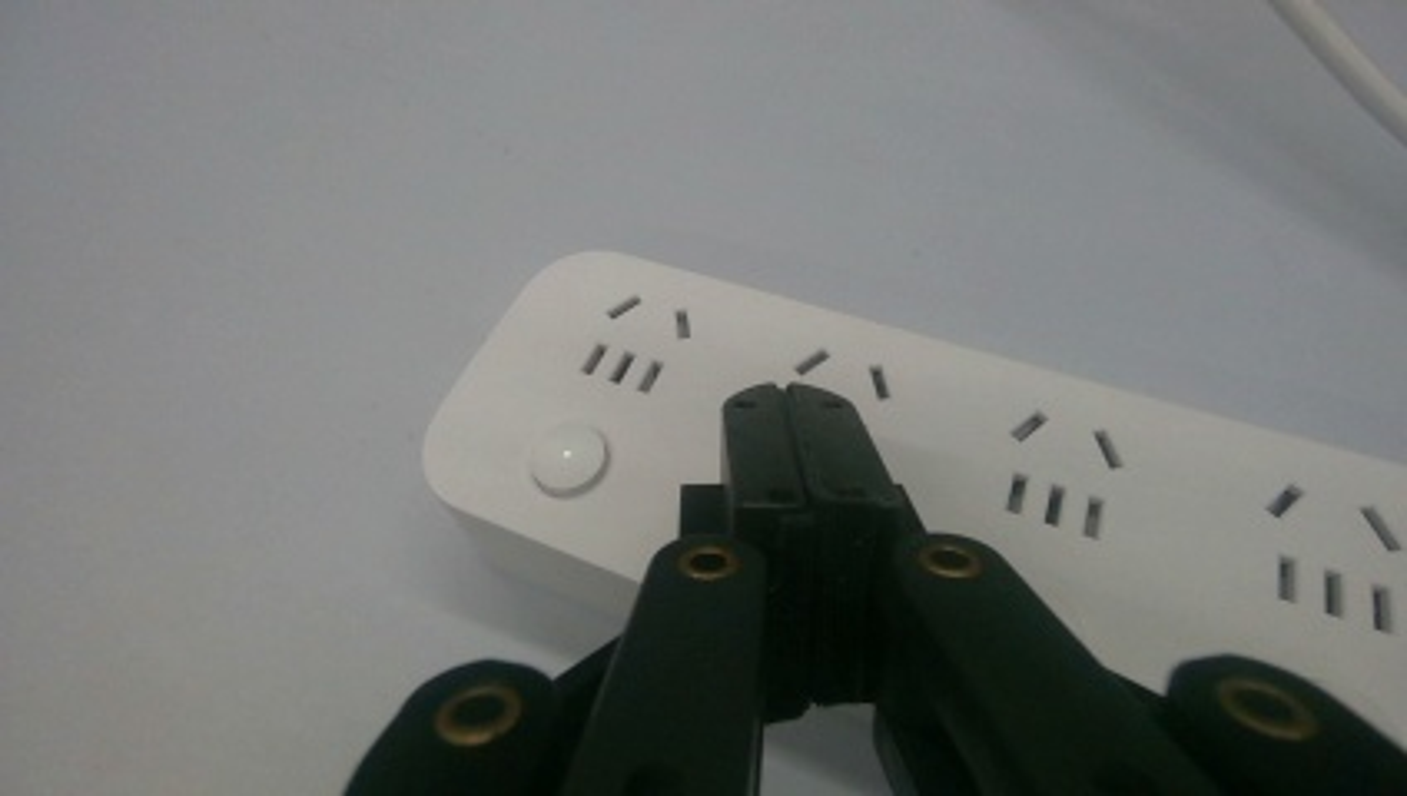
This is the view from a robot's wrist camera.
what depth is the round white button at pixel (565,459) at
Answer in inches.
Somewhere near 5.3 inches.
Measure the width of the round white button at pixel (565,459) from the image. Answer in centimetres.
The round white button at pixel (565,459): about 1.4 centimetres.
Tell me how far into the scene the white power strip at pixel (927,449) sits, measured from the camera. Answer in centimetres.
It's roughly 13.4 centimetres from the lens.
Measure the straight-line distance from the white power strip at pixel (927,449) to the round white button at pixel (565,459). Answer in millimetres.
67 millimetres
